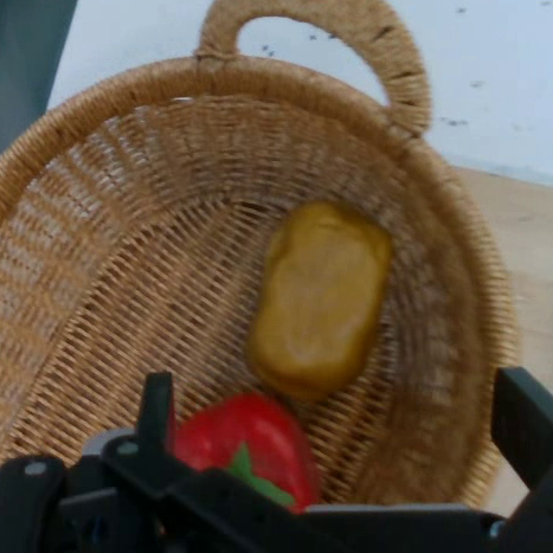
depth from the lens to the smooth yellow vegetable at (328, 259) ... 30.9 centimetres
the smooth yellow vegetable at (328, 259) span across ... 5.0 centimetres
